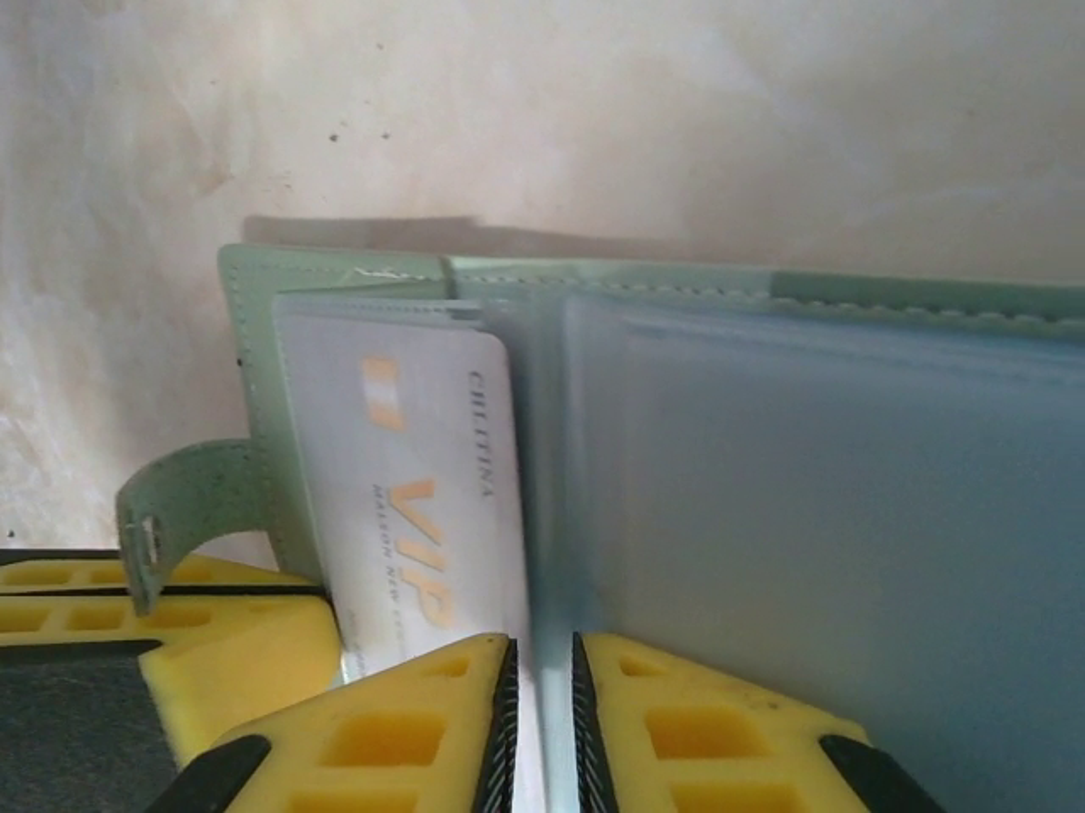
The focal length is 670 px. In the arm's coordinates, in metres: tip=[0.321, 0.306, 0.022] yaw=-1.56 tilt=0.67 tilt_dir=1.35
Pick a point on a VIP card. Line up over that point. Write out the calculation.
VIP card: at (416, 508)
Where the gripper would land: (574, 641)
Offset right in the picture ≈ -0.028 m
Offset up in the picture ≈ 0.015 m
Picture right, in the arm's axes = (cos(yaw), sin(yaw)) = (cos(-1.56), sin(-1.56)) = (0.011, -1.000)
Picture up, in the arm's axes = (-sin(yaw), cos(yaw)) = (1.000, 0.011)
Move = offset right * picture right + offset up * picture up = -0.028 * (0.011, -1.000) + 0.015 * (1.000, 0.011) = (0.015, 0.028) m
Goal = tip + move = (0.321, 0.306) + (0.015, 0.028) = (0.336, 0.334) m
Distance to move = sqrt(0.015^2 + 0.028^2) = 0.032 m
Lined up before the move (within 0.02 m)? 0.032 >= 0.02, so no
